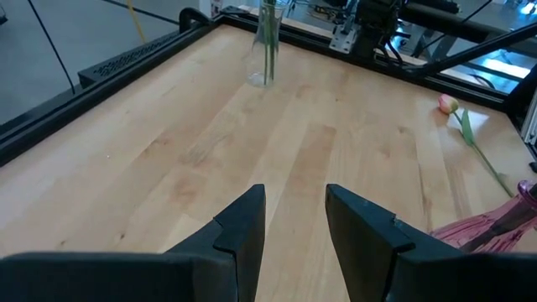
How far must I translate sideways so my jaws align with the pink vase at pixel column 489, row 231? (Unit: mm) right 184
To aim straight at the pink vase at pixel column 489, row 231, how far up or down in the gripper's own frame should the gripper travel? (Unit: mm) down 91
What's the remaining forward stroke to the pink vase at pixel column 489, row 231? (Unit: mm) Number only. 105
